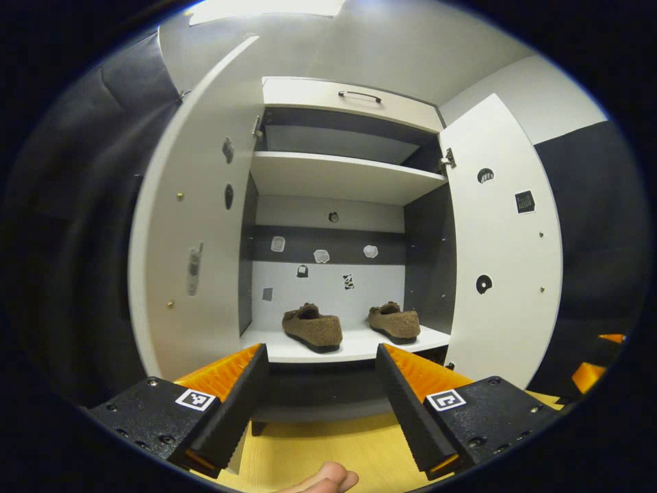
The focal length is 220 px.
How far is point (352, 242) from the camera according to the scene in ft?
2.133

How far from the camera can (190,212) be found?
16.3 centimetres

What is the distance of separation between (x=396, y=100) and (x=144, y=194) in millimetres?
630

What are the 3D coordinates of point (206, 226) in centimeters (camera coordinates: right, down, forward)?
(-12.8, -2.5, 20.3)

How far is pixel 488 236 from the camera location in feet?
1.103

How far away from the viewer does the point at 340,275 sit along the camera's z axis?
0.635 m

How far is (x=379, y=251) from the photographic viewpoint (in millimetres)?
662

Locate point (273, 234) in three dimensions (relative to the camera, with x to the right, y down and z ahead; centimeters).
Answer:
(-15.7, -3.9, 61.1)

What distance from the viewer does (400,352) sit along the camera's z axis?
0.121 m

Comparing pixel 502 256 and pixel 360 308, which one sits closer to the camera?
pixel 502 256

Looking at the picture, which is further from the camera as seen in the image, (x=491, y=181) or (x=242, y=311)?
(x=242, y=311)

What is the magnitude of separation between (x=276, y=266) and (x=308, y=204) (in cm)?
22.7

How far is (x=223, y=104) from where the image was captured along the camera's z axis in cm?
18.0

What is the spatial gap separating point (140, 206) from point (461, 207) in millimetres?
524

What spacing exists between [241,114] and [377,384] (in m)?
0.774

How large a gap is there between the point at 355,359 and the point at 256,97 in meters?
0.601

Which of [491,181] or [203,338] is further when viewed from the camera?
[491,181]

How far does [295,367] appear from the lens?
583mm

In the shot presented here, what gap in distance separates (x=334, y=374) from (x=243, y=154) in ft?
2.240

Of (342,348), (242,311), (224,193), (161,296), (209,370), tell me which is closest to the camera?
(209,370)

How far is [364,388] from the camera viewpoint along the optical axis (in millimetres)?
482

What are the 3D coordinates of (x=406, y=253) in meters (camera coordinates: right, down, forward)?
(0.251, 0.023, 0.668)

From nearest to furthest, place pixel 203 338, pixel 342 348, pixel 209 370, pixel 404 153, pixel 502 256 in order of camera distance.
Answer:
pixel 209 370
pixel 203 338
pixel 502 256
pixel 342 348
pixel 404 153
